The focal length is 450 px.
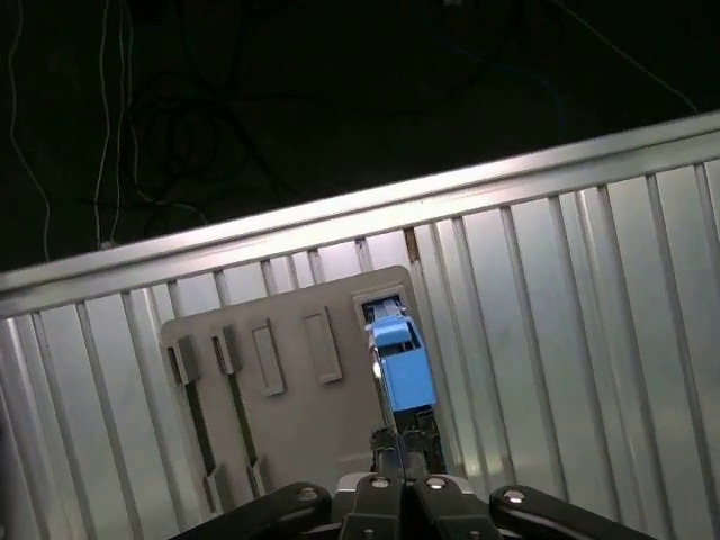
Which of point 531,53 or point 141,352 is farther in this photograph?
point 531,53

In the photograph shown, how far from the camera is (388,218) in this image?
359 millimetres

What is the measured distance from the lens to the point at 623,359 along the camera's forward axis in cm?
36.0

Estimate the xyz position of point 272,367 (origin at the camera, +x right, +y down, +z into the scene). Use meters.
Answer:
(-0.068, 0.072, 0.349)

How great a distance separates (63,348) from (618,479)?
0.473 m

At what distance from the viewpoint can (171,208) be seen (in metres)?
1.192

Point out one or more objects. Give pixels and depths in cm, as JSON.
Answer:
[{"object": "table", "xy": [540, 293], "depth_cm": 35.9}, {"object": "disk", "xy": [402, 362], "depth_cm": 20.4}, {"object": "grey holder", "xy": [316, 442], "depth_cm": 35.9}]

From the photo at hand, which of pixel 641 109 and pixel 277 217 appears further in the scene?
pixel 641 109

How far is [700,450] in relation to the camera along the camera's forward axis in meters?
0.363

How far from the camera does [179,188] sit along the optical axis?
1.189 meters

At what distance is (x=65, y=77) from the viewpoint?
46.79 inches

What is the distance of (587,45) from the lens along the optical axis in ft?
3.779

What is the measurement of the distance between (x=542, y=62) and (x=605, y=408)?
3.522 feet

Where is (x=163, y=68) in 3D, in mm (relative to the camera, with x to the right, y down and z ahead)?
(-520, -551, 1170)

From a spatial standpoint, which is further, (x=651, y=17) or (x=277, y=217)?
(x=651, y=17)

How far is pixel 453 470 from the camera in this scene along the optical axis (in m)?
0.363

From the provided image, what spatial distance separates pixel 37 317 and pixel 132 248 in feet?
0.334

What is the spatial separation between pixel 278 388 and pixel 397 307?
0.119 metres
